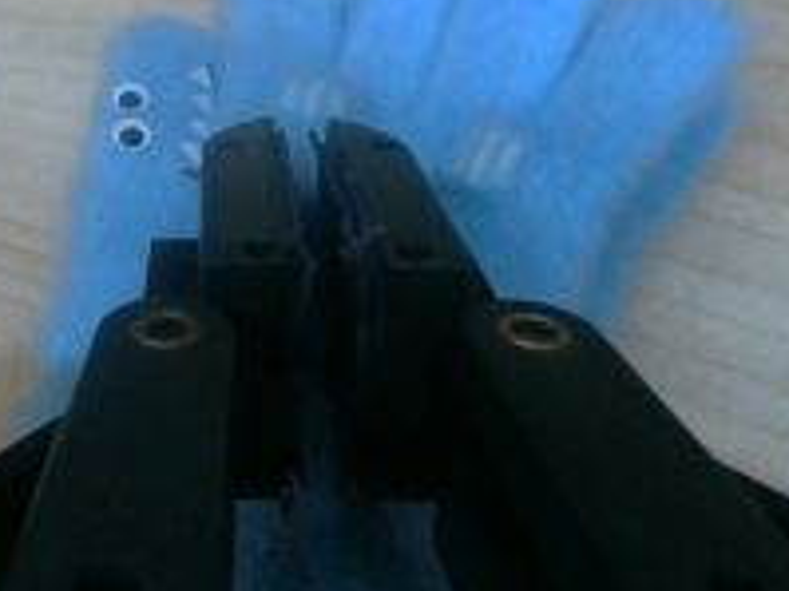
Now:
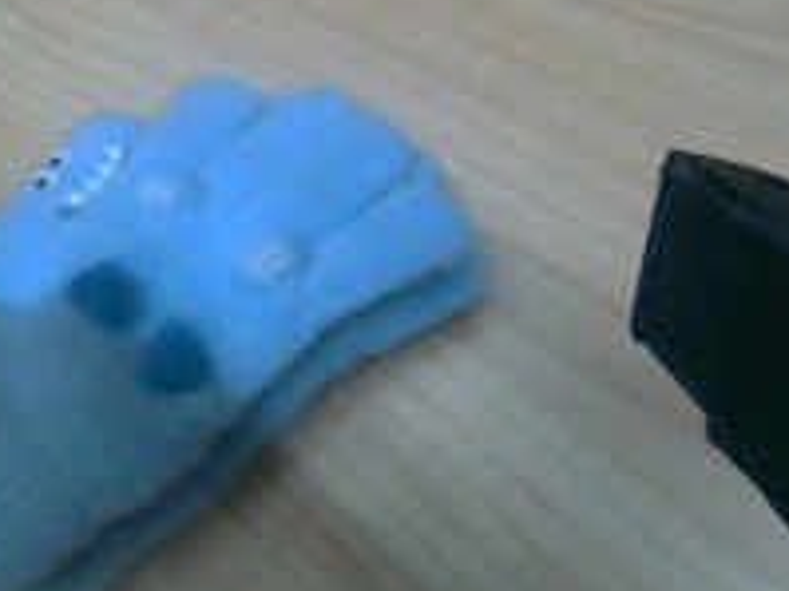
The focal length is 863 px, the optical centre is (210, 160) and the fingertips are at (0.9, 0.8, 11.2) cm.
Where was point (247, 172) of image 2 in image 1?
[398, 61]
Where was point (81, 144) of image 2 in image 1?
[151, 74]
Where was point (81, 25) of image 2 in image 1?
out of view
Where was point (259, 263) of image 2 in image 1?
[484, 162]
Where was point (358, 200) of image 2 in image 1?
[568, 40]
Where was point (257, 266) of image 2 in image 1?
[482, 166]
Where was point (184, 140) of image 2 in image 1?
[283, 43]
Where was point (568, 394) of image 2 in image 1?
out of view
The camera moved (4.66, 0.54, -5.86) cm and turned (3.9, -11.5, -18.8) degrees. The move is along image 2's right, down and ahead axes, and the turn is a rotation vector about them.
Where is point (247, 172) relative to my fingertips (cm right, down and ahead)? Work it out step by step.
Same point in image 1: (398, 61)
Lens distortion: small
Without the rotation = (398, 61) rotated by (-3.9, 11.5, 18.8) degrees = (601, 214)
Disparity in x = 601 − 247 = 354 px
Pixels from centre = 601 − 210 = 391 px
Depth = (focal length × move right − pixels from centre × move ahead) / disparity = (863 × 4.66 − 391 × (-5.86)) / 354 = (4021.58 − (-2291.26)) / 354 = 6312.84 / 354 = 17.8 cm
Right of the camera = (x − centre x) × depth / focal length = (247 − 210) × 17.8 / 863 = 0.8 cm
Down from the camera = (y − centre y) × depth / focal length = (172 − 160) × 17.8 / 863 = 0.2 cm
From the fingertips = (right, down, depth) − fingertips = (0.8, 0.2, 17.8) − (0.9, 0.8, 11.2) = (-0.1, -0.6, 6.6) cm
If I closed now, would that point be between the fingertips? no
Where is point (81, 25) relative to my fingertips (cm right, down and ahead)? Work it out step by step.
Same point in image 1: out of view, so can't triangulate
Depth by eye ≈ 23.8 cm
Right of the camera = (x − centre x) × depth / focal length = (81 − 210) × 23.8 / 863 = -3.6 cm
Down from the camera = (y − centre y) × depth / focal length = (25 − 160) × 23.8 / 863 = -3.7 cm
From the fingertips = (right, down, depth) − fingertips = (-3.6, -3.7, 23.8) − (0.9, 0.8, 11.2) = (-4.5, -4.5, 12.6) cm
If I closed now, would that point be between the fingertips? no
